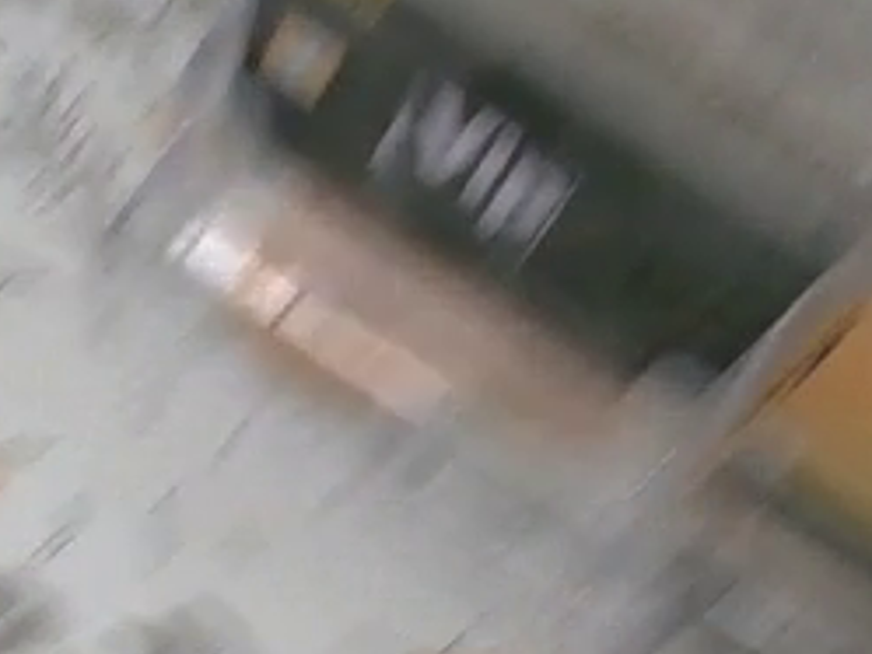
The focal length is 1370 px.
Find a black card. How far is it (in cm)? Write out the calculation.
Pixel: (453, 145)
Edge pixels: (257, 6), (762, 334)
Span in the image = sqrt((762 - 257)^2 + (334 - 6)^2) = 602 px
True span: about 9.1 cm
Distance = focal length * true span / span in the image = 1370 * 9.1 / 602 = 20.7 cm
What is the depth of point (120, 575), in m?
0.24
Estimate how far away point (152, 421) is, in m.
0.25
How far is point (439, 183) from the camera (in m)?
0.22
